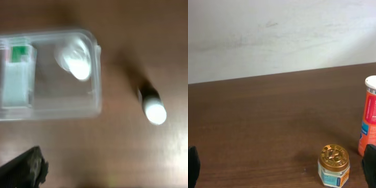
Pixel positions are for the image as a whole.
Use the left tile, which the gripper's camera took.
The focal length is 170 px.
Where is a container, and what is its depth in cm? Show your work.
Pixel: (98, 78)
Endpoints: (21, 33), (25, 119)
Span in pixels = sqrt((25 - 21)^2 + (119 - 33)^2) = 86 px
True span: about 19.0 cm
Depth = focal length * true span / span in pixels = 170 * 19.0 / 86 = 37.6 cm
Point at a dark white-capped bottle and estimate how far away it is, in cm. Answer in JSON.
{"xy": [151, 106], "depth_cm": 25.3}
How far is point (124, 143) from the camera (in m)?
0.392
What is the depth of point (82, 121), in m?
0.385
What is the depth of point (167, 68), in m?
0.344
